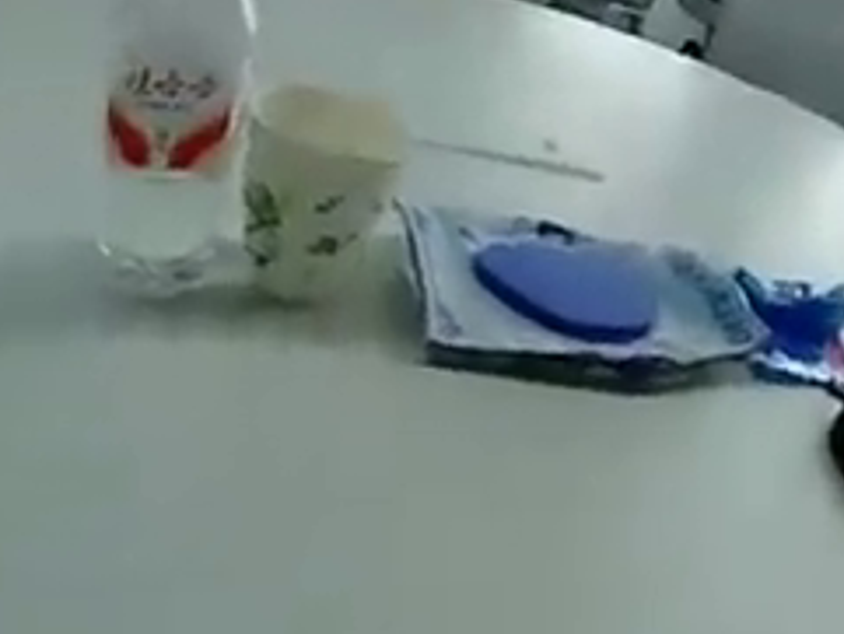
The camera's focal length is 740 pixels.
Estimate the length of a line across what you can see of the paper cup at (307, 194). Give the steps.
True span ≈ 5.7 cm
Endpoints: (243, 182), (380, 209)
Apparent span = √((380 - 243)² + (209 - 182)²) = 140 px
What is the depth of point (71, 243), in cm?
31.6
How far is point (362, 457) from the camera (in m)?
0.274
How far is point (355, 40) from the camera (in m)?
0.615
